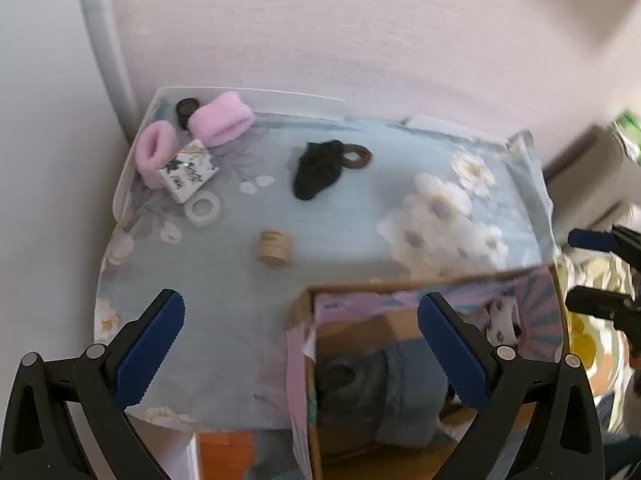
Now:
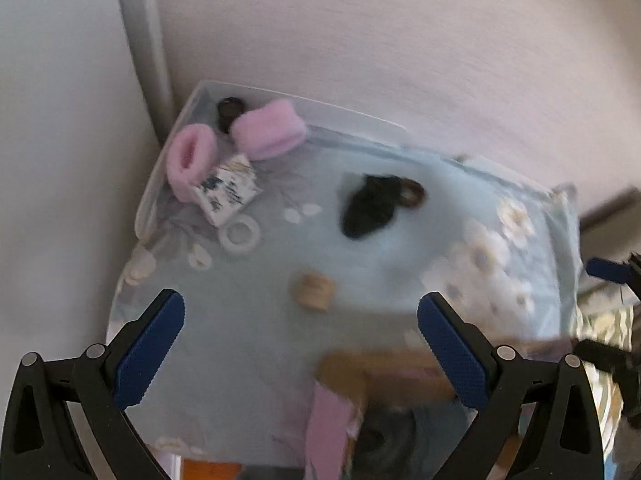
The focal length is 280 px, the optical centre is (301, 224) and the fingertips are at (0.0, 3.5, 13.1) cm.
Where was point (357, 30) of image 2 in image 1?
[281, 21]
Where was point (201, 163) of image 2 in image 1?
[164, 151]
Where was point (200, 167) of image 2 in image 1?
[163, 154]
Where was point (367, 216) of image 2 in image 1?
[315, 178]
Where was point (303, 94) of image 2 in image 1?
[246, 85]
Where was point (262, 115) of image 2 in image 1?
[213, 107]
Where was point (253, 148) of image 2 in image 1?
[208, 135]
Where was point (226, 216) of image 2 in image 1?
[189, 193]
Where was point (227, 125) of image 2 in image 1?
[185, 122]
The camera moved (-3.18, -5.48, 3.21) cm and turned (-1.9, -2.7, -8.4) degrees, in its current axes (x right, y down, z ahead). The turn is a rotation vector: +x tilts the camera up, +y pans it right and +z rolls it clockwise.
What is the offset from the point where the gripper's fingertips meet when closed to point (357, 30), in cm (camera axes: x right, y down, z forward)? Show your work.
Same point in image 1: (281, 21)
Lens distortion: too large to triangulate
Estimated depth ~ 22.9 cm
Right of the camera ~ 5.7 cm
Down from the camera ~ -19.8 cm
Offset = (right, down, depth) - fingertips = (5.7, -19.8, 22.9) - (0.0, 3.5, 13.1) = (5.7, -23.3, 9.8) cm
If I closed now, would that point be between the fingertips? no
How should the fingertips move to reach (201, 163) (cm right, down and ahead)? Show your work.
Same point in image 1: (164, 151)
Lens distortion: too large to triangulate
Estimated depth ~ 26.2 cm
Right of the camera ~ -10.0 cm
Down from the camera ~ -6.1 cm
Offset = (right, down, depth) - fingertips = (-10.0, -6.1, 26.2) - (0.0, 3.5, 13.1) = (-10.0, -9.6, 13.1) cm
If I closed now, would that point be between the fingertips? no
